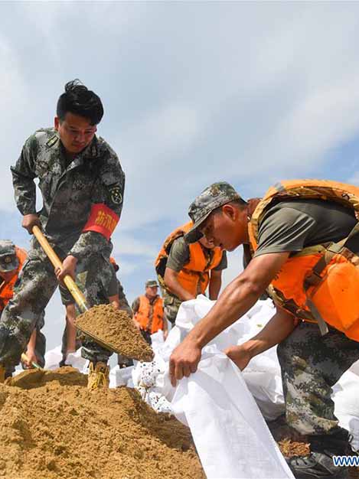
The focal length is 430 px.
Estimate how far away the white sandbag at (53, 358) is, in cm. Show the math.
Opposite edges: (54, 347), (53, 369)
Actual size ≈ 34.0 cm
Size in pixels = √((54 - 53)² + (369 - 347)²) = 22 px
Distance = focal length · actual size / size in pixels = 430 · 34.0 / 22 = 664.5 cm
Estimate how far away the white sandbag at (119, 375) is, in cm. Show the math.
Opposite edges: (109, 377), (132, 377)
Actual size ≈ 22.7 cm
Size in pixels = 132 - 109 = 23 px
Distance = focal length · actual size / size in pixels = 430 · 22.7 / 23 = 424.4 cm
